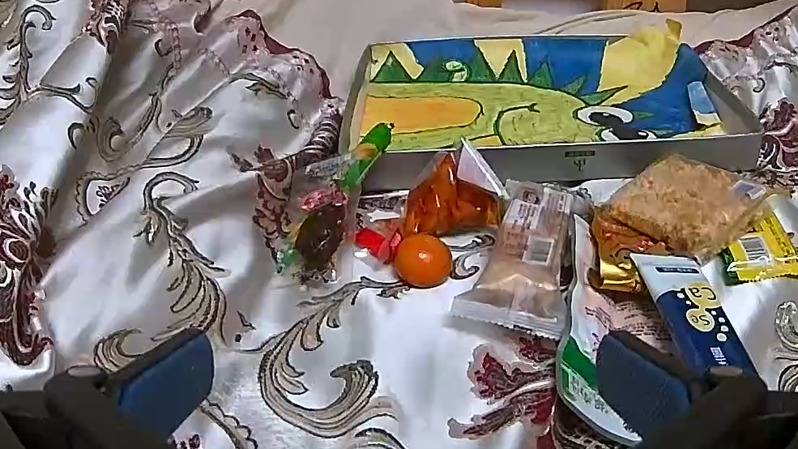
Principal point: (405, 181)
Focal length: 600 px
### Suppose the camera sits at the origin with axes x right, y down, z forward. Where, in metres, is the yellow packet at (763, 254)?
(0.222, 0.039, 0.326)

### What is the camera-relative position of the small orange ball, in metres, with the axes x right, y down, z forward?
(0.009, 0.041, 0.350)

